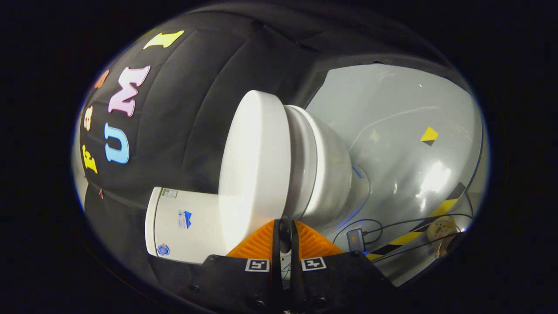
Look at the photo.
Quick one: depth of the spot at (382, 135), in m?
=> About 0.330 m
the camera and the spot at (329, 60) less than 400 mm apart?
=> Nope
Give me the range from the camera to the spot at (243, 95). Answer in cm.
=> About 67.8 cm
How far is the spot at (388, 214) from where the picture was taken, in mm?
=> About 252 mm
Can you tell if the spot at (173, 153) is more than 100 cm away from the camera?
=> Nope
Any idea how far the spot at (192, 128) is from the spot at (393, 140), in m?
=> About 0.899 m
